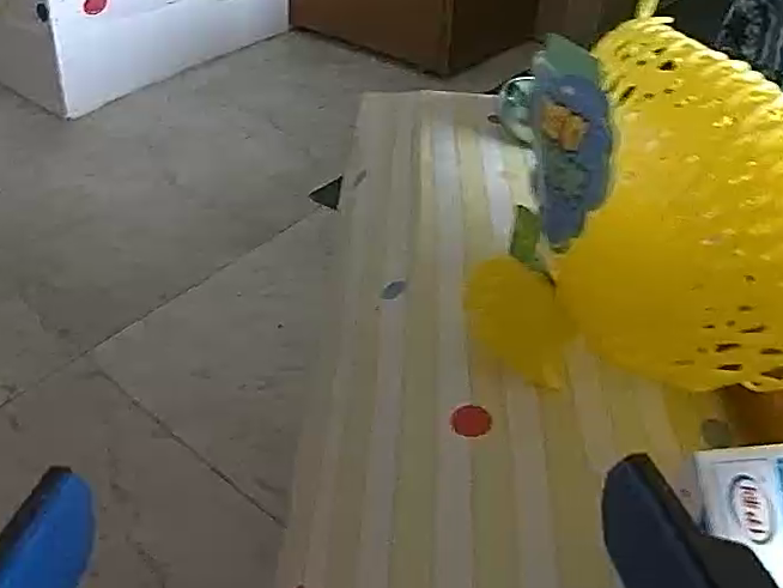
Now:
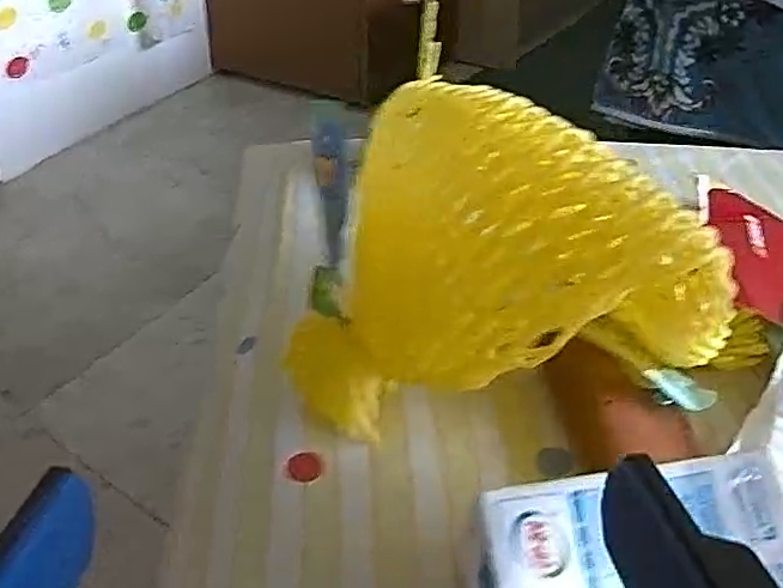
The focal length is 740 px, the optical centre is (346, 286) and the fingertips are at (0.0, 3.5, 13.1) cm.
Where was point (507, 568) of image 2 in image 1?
[725, 532]
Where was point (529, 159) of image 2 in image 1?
[765, 130]
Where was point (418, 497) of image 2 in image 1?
[590, 459]
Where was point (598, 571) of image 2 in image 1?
out of view
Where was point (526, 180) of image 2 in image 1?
[760, 150]
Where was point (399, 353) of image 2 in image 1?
[611, 305]
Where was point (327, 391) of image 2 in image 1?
[515, 341]
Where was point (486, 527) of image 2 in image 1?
[702, 490]
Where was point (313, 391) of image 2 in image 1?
[498, 340]
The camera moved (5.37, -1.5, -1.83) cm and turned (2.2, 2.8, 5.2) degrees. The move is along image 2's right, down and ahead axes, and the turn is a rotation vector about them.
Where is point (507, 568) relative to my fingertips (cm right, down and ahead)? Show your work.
In image 1: (725, 532)
Lens distortion: too large to triangulate
Estimated depth: about 19.2 cm
Right of the camera: about 4.5 cm
Down from the camera: about 7.8 cm
Offset = (right, down, depth) - fingertips = (4.5, 7.8, 19.2) - (0.0, 3.5, 13.1) = (4.5, 4.3, 6.1) cm
Between the fingers? no
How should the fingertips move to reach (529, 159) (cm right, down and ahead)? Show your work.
In image 1: (765, 130)
Lens distortion: too large to triangulate
Estimated depth: about 21.9 cm
Right of the camera: about 5.6 cm
Down from the camera: about -3.9 cm
Offset = (right, down, depth) - fingertips = (5.6, -3.9, 21.9) - (0.0, 3.5, 13.1) = (5.6, -7.4, 8.8) cm
Between the fingers? no
